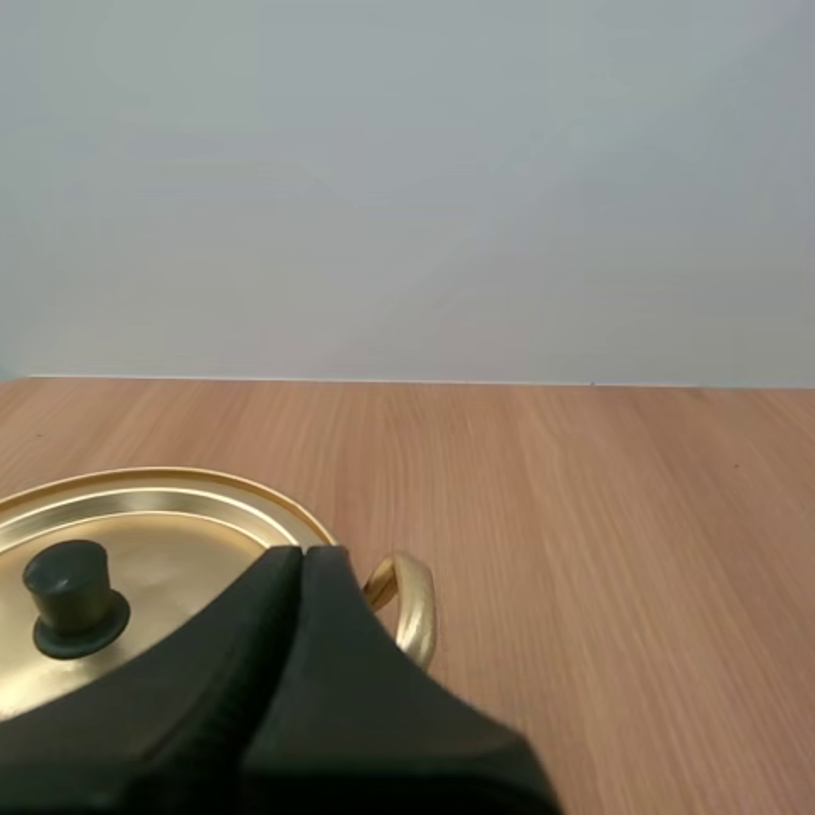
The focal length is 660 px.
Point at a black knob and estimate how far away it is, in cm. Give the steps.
Pixel: (67, 578)
Endpoints: (55, 546), (91, 652)
Size in the image = sqrt((91 - 55)**2 + (652 - 546)**2) = 112 px
True size ~ 3.3 cm
Distance = focal length * true size / size in the image = 660 * 3.3 / 112 = 19.4 cm
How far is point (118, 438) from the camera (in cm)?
44.2
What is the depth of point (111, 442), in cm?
43.7
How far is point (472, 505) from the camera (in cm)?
37.3
